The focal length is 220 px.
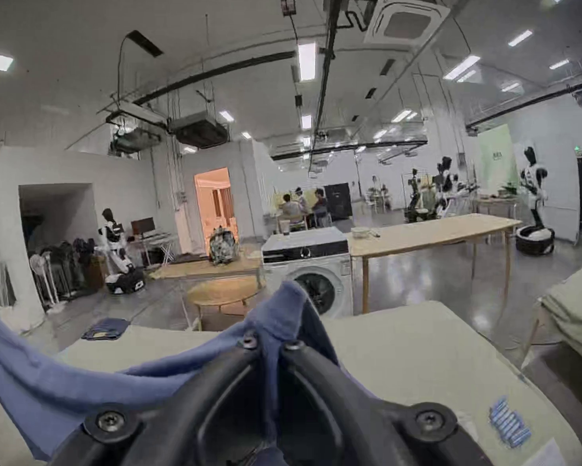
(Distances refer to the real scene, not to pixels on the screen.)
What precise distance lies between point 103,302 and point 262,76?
7517 mm

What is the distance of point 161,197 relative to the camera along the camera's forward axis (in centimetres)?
580.8

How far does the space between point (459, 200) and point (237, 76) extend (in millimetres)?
6924

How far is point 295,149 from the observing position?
867.6cm

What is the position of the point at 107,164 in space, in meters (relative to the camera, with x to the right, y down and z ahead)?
(-4.589, -1.765, 4.231)

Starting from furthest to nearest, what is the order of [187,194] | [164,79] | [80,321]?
[187,194] → [164,79] → [80,321]

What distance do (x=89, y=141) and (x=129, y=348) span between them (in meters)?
7.062

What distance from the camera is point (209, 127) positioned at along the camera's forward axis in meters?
5.034

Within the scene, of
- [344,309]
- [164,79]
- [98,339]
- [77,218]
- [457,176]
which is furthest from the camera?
[164,79]

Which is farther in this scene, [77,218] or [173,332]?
[77,218]

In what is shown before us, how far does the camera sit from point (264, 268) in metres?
1.520

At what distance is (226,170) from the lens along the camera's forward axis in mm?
6450

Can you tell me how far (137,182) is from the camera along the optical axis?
5.288 metres

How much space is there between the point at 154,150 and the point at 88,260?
3808 millimetres

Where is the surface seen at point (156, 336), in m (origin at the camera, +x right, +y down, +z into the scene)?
(-0.721, 0.569, 0.989)

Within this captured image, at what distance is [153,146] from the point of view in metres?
5.512

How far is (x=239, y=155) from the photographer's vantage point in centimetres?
634.2

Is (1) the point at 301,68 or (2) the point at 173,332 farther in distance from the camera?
(1) the point at 301,68

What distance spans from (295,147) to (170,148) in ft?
15.874

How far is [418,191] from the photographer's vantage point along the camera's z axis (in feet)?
19.182

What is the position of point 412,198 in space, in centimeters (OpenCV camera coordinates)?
(366.1, -100.5, 609.3)

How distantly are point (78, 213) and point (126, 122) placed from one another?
8.709 ft

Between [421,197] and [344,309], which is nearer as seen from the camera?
[344,309]
